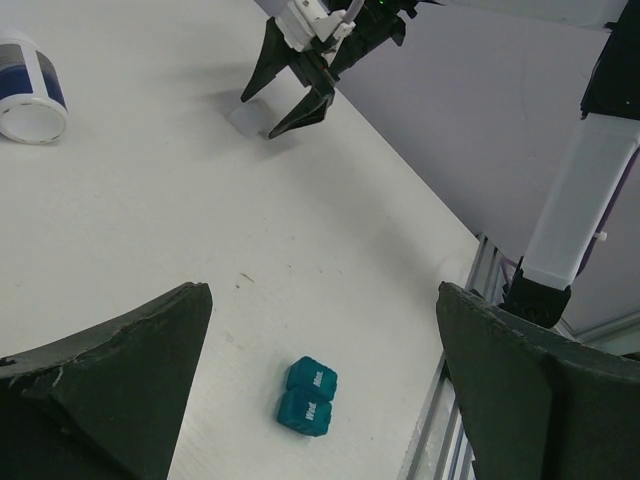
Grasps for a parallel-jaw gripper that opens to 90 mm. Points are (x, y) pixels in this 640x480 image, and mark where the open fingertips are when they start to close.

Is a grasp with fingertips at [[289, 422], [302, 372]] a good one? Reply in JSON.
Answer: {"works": false, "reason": "too_narrow"}

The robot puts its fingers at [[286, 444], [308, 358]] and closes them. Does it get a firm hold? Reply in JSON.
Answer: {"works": true}

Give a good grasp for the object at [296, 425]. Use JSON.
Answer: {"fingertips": [[262, 382], [338, 424]]}

